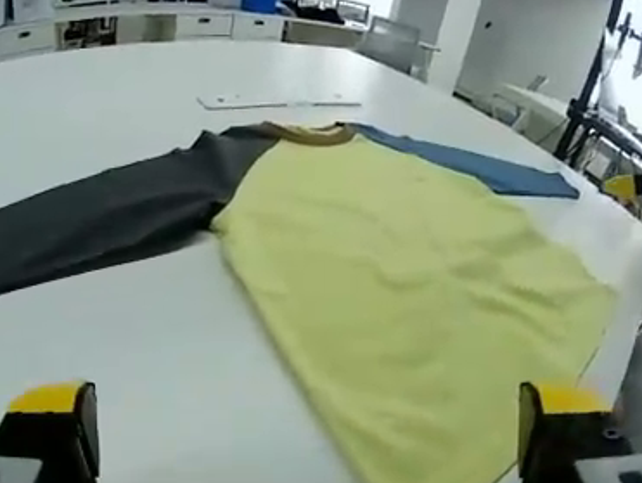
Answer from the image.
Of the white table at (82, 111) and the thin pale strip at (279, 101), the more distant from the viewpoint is the thin pale strip.
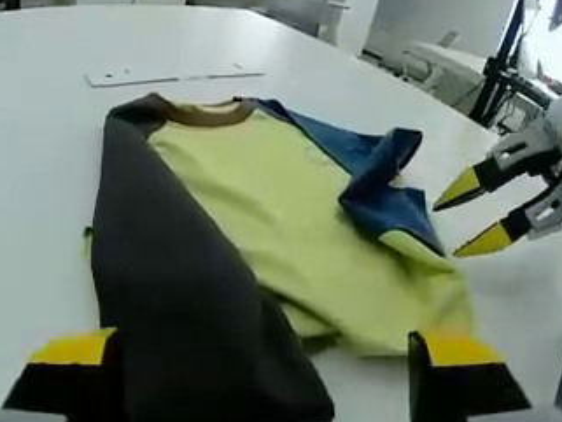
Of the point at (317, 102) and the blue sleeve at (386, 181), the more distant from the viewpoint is the point at (317, 102).
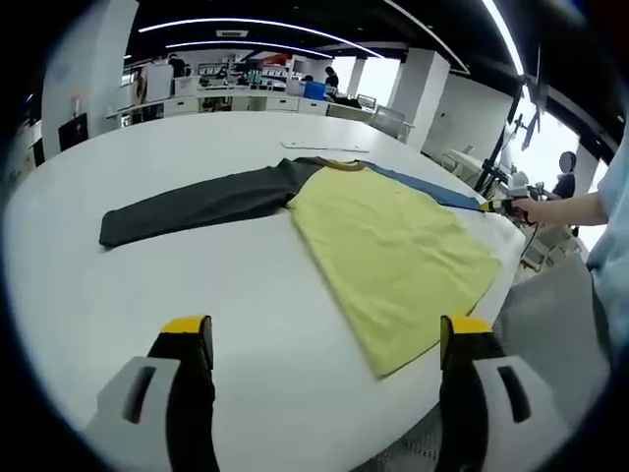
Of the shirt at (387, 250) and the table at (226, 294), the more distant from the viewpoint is the shirt.
